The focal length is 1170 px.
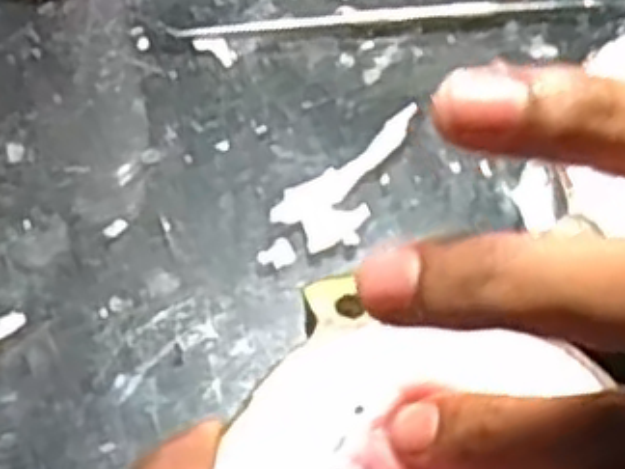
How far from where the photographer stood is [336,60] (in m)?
0.361

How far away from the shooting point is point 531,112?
0.593 ft

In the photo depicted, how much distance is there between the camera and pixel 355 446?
23.7 centimetres

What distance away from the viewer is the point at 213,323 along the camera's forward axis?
30.6 centimetres

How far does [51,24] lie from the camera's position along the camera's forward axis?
37.2 centimetres

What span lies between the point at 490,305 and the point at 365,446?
6.6cm

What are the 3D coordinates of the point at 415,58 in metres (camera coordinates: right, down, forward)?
(0.032, -0.055, 0.363)

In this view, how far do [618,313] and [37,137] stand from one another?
0.699 ft

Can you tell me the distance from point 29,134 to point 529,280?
203mm

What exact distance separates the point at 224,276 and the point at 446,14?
11.8 cm

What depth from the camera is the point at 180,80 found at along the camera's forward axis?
35.6cm

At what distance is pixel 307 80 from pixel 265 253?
2.62 inches

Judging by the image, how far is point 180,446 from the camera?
23.5cm

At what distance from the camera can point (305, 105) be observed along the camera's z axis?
0.351 m

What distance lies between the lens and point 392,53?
0.364m

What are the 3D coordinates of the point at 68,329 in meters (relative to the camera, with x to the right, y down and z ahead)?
(-0.061, 0.024, 0.306)

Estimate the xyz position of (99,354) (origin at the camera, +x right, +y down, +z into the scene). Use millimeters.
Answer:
(-53, 30, 301)

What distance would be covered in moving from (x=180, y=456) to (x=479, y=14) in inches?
7.68
